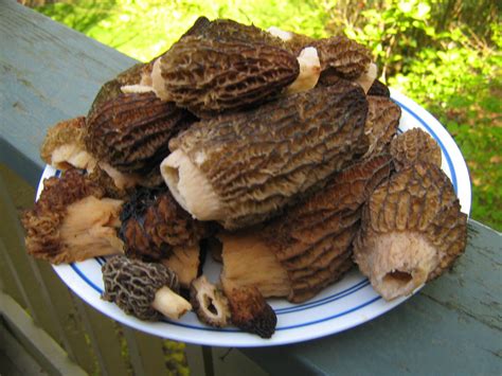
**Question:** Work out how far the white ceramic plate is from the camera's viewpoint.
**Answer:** 18.7 in

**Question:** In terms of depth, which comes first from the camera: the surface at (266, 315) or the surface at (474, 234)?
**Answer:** The surface at (266, 315)

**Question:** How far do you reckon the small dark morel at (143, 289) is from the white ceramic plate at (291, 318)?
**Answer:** 3.2 in

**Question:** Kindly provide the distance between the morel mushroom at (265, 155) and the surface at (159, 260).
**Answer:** 3.4 in

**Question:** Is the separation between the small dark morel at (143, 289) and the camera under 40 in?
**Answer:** Yes

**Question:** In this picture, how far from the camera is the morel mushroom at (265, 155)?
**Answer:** 18.7 in

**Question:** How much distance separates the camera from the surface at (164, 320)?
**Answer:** 18.7 in

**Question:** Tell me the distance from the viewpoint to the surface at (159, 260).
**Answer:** 19.5 in

